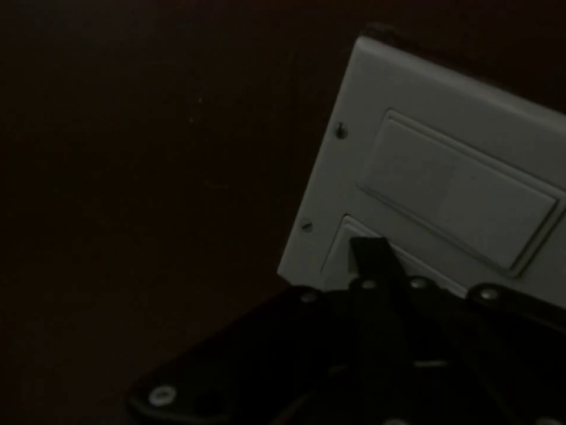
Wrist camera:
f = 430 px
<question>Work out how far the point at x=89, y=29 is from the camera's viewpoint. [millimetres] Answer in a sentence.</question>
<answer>I'd estimate 260 mm.</answer>
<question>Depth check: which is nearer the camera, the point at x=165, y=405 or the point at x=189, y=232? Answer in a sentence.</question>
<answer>That would be the point at x=165, y=405.</answer>
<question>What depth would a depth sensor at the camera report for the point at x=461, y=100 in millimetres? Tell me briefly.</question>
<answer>Approximately 140 mm.</answer>
